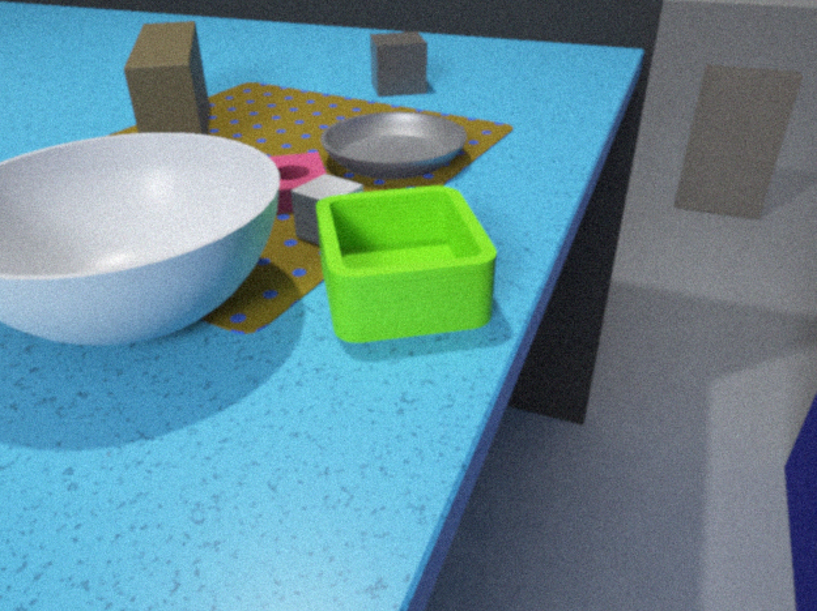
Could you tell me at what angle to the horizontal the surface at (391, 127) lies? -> 48 deg
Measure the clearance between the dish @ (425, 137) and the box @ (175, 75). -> 9.1 centimeters
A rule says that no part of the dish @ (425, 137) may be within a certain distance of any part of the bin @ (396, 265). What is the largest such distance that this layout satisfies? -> 8.6 centimeters
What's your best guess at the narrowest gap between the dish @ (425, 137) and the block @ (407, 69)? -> 11.0 centimeters
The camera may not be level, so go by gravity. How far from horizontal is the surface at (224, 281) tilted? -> 64 deg
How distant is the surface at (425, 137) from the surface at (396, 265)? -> 26.7 centimeters
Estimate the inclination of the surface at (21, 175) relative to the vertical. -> 11 deg
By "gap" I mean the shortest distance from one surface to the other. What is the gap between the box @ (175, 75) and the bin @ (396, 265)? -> 18.6 centimeters
